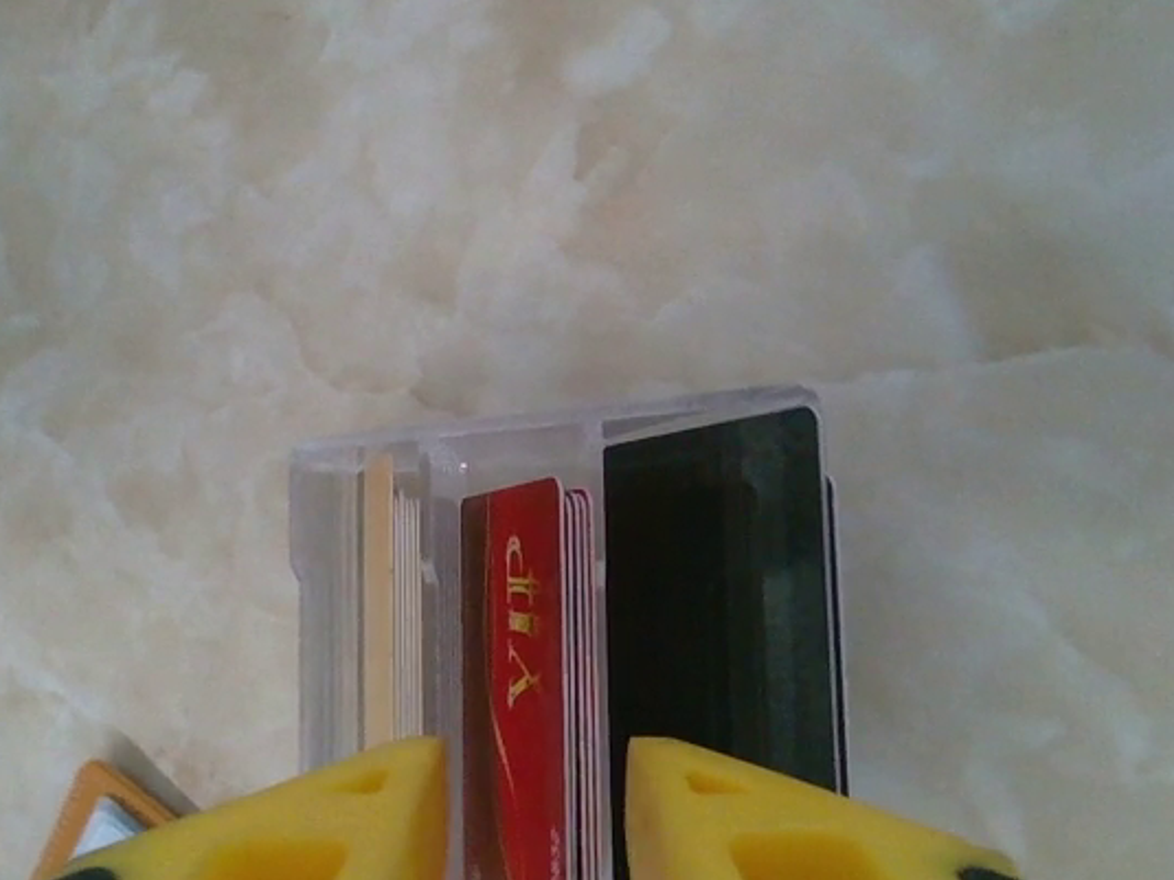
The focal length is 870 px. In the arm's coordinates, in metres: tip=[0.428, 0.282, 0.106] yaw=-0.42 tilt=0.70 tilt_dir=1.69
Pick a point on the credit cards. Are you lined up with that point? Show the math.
Credit cards: pixel (525, 655)
Where the gripper would land if it went straight down: (626, 732)
Error right in the image ≈ -0.019 m
Error up in the image ≈ 0.009 m
Image right, in the arm's axes = (cos(yaw), sin(yaw)) = (cos(-0.42), sin(-0.42)) = (0.913, -0.408)
Image up, in the arm's axes = (-sin(yaw), cos(yaw)) = (0.408, 0.913)
Move = error right × image right + error up × image up = -0.019 × (0.913, -0.408) + 0.009 × (0.408, 0.913) = (-0.014, 0.016) m
Goal = tip + move = (0.428, 0.282) + (-0.014, 0.016) = (0.414, 0.298) m
Length of the move = √((-0.014)² + 0.016²) = 0.021 m
Lined up (within 0.02 m)? 0.021 ≥ 0.02, so no
